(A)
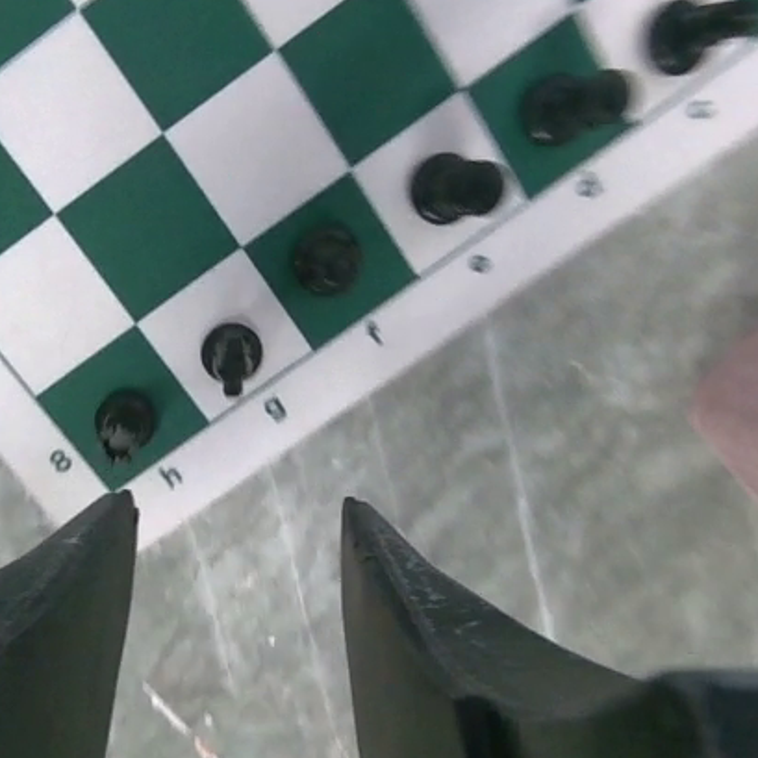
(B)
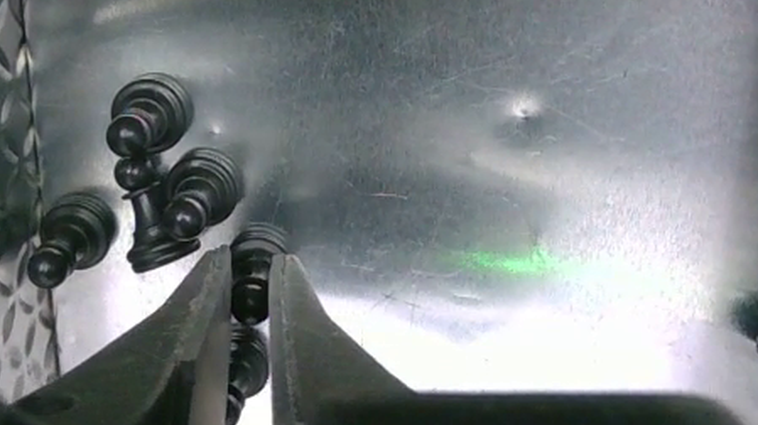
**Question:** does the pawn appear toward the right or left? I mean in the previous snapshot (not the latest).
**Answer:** right

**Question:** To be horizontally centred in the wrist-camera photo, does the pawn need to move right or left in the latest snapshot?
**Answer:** right

